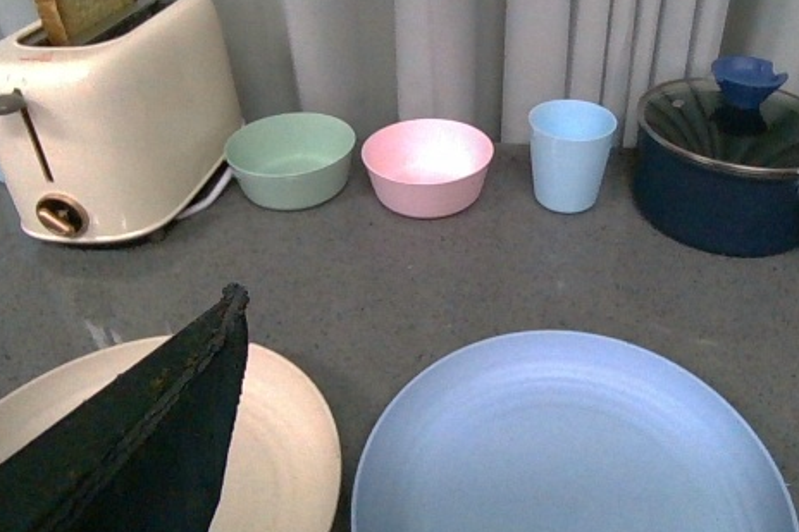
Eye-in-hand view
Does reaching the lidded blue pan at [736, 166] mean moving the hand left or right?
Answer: Right.
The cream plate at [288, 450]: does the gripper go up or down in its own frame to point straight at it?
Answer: Down.
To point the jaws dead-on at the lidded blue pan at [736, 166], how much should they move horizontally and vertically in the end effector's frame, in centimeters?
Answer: 18.7 cm to the right, then 18.3 cm down.
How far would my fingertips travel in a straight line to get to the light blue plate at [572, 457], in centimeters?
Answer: Around 32.0 cm.
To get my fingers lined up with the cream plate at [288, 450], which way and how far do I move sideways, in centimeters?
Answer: 10.8 cm to the left.
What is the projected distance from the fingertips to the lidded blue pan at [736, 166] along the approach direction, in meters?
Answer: Around 0.361 m.
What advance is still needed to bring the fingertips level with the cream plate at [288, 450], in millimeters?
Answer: Around 170 mm.
